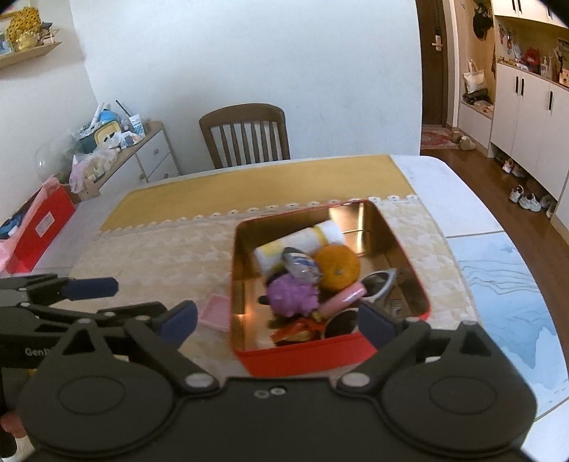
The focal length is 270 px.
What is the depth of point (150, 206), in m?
0.553
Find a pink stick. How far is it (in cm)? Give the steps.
Position in the image: (341, 300)
Endpoints: (319, 315), (363, 286)
Size in pixels = sqrt((363 - 319)**2 + (315 - 286)**2) = 53 px
Real size ~ 5.4 cm
Distance = focal length * real size / size in pixels = 270 * 5.4 / 53 = 27.5 cm
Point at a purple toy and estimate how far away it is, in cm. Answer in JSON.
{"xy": [292, 295], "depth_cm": 25.7}
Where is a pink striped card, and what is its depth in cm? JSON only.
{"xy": [215, 312], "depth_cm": 30.8}
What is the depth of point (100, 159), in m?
0.763
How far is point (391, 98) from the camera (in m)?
1.025
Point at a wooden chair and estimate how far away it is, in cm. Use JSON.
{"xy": [245, 133], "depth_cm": 116.4}
